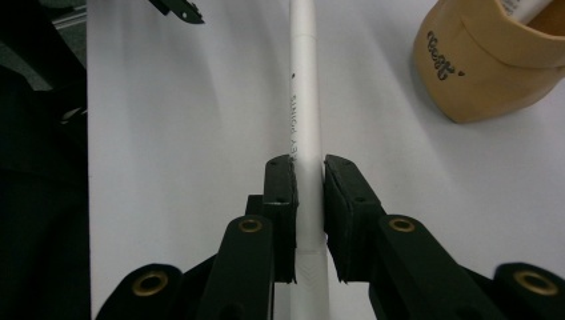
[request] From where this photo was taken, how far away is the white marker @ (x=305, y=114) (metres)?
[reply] 0.100
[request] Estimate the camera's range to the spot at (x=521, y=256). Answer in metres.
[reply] 0.160
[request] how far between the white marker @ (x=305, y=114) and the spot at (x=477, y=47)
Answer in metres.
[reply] 0.107
